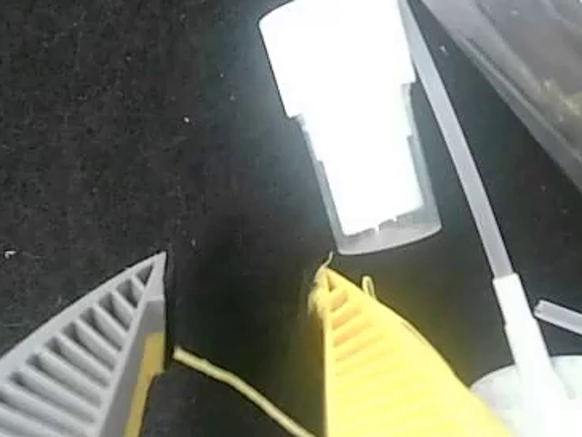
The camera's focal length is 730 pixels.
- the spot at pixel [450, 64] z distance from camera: 0.13 metres
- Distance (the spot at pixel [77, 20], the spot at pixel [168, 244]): 0.05 metres
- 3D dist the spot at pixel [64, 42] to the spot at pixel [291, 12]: 0.05 metres
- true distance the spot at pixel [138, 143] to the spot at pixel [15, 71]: 0.03 metres
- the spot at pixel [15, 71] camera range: 0.14 metres
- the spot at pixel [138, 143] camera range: 0.14 metres
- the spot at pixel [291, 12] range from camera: 0.12 metres
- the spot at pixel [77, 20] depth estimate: 0.14 metres
